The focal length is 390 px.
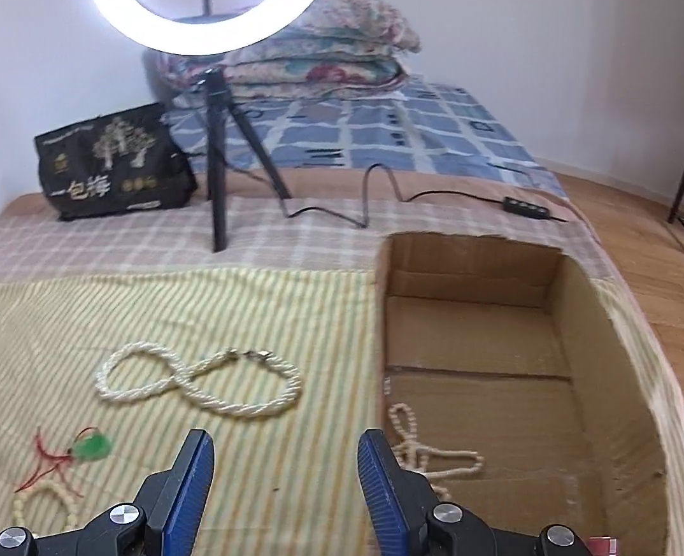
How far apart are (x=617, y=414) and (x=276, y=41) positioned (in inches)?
44.48

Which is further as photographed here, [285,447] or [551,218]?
[551,218]

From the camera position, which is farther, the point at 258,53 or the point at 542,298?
the point at 258,53

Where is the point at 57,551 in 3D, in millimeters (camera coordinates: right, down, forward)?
(-54, 51, 46)

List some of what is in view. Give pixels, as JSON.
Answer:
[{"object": "bead strand", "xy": [411, 451]}]

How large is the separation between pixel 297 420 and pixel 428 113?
0.959 meters

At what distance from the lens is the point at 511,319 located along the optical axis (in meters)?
0.314

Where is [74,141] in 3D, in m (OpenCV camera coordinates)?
(-0.362, -0.211, 0.437)

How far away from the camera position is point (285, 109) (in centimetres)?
95.3

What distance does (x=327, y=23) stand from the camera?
0.900 m

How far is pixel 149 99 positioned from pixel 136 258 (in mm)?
901

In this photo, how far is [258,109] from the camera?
966 millimetres

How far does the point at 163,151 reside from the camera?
45.3 centimetres

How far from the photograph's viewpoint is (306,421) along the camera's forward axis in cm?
24.3

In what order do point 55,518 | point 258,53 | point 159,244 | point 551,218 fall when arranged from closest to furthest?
point 55,518 → point 159,244 → point 551,218 → point 258,53

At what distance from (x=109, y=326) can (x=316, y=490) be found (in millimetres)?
239

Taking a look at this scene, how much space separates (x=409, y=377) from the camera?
0.880 ft

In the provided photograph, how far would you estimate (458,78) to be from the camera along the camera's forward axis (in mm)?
1415
